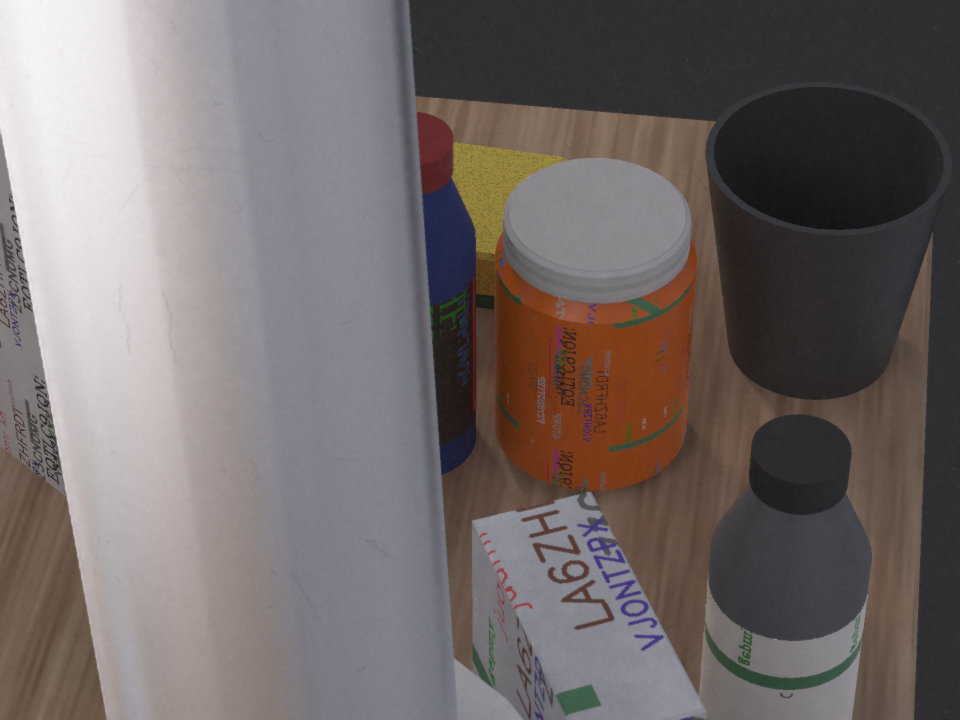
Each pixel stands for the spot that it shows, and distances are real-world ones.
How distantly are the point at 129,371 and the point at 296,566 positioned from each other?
0.187 ft

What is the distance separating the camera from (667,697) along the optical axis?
75.9cm

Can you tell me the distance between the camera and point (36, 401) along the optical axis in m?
1.046

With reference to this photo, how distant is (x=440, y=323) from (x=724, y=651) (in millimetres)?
174

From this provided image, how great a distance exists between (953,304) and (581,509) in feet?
5.351

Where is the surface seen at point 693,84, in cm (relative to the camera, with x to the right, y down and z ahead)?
(18.9, -24.4, 261.7)

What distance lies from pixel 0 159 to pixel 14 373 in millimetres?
103

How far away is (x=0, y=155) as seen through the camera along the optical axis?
972mm

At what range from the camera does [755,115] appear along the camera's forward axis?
1.096 meters

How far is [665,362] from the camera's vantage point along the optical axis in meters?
1.034

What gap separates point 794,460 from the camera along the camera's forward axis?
2.882 feet

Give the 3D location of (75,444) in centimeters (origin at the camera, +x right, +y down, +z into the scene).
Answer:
(-8.0, 1.7, 58.3)

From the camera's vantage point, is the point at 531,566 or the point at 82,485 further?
the point at 531,566

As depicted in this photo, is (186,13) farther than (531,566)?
No

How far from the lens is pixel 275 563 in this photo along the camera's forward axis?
1.911 feet

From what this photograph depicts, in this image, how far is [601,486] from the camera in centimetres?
106.2

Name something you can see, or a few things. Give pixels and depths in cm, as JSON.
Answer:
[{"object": "jar", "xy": [593, 324], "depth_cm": 100.9}, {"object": "cup", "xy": [813, 280], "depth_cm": 105.4}]

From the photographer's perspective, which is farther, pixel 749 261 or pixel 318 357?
pixel 749 261
